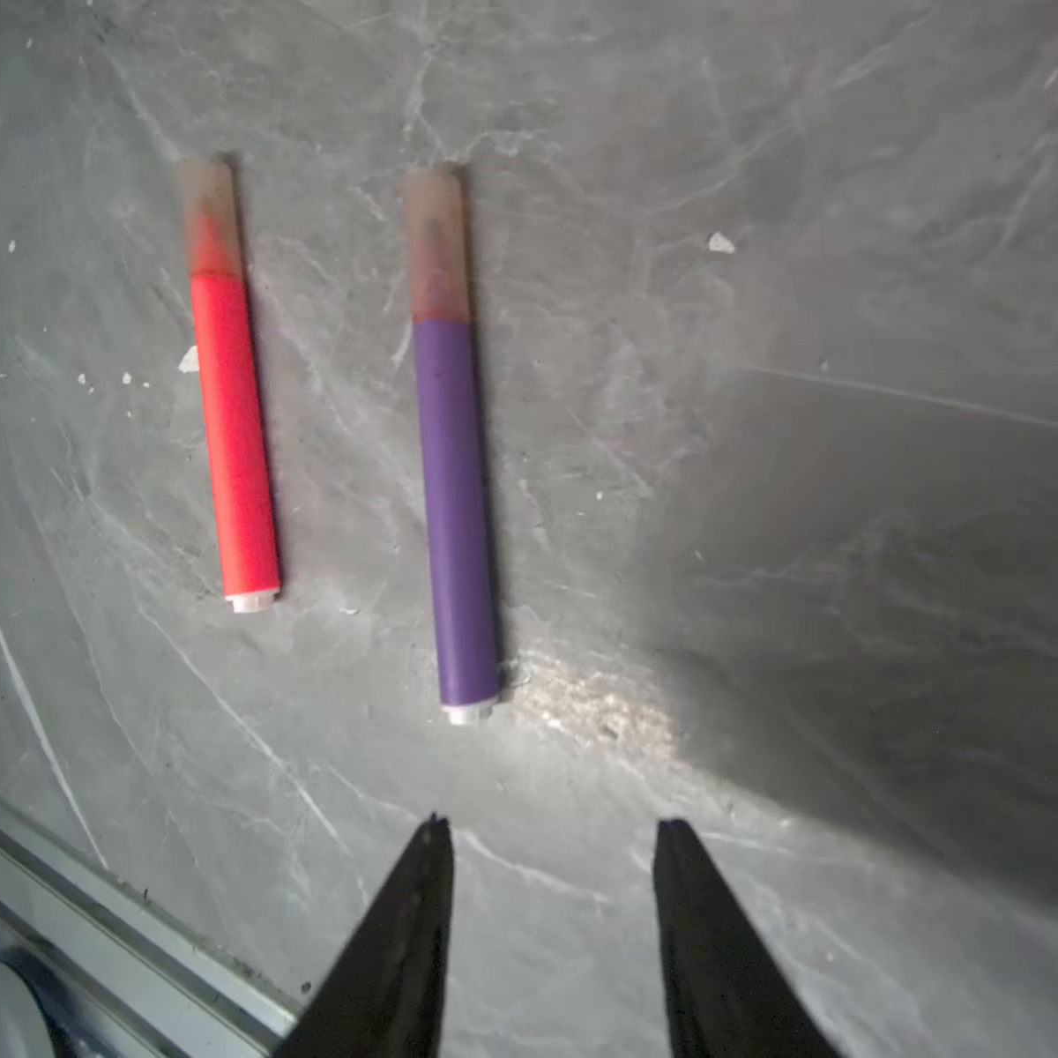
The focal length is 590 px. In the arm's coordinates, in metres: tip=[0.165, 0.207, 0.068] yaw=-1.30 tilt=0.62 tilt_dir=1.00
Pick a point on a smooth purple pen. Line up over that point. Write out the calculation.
Smooth purple pen: at (452, 460)
Going straight down, the gripper lands at: (642, 725)
Error right in the image ≈ -0.045 m
Error up in the image ≈ 0.061 m
Image right, in the arm's axes = (cos(yaw), sin(yaw)) = (cos(-1.30), sin(-1.30)) = (0.267, -0.964)
Image up, in the arm's axes = (-sin(yaw), cos(yaw)) = (0.964, 0.267)
Move = error right × image right + error up × image up = -0.045 × (0.267, -0.964) + 0.061 × (0.964, 0.267) = (0.047, 0.060) m
Goal = tip + move = (0.165, 0.207) + (0.047, 0.060) = (0.212, 0.267) m
Length of the move = √(0.047² + 0.060²) = 0.076 m
Lined up before the move (within 0.02 m)? 0.076 ≥ 0.02, so no
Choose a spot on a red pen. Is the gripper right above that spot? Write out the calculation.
Red pen: at (205, 178)
Going straight down, the gripper lands at: (642, 725)
Error right in the image ≈ -0.138 m
Error up in the image ≈ 0.147 m
Image right, in the arm's axes = (cos(yaw), sin(yaw)) = (cos(-1.30), sin(-1.30)) = (0.267, -0.964)
Image up, in the arm's axes = (-sin(yaw), cos(yaw)) = (0.964, 0.267)
Move = error right × image right + error up × image up = -0.138 × (0.267, -0.964) + 0.147 × (0.964, 0.267) = (0.105, 0.172) m
Goal = tip + move = (0.165, 0.207) + (0.105, 0.172) = (0.270, 0.379) m
Length of the move = √(0.105² + 0.172²) = 0.202 m
Lined up (within 0.02 m)? 0.202 ≥ 0.02, so no
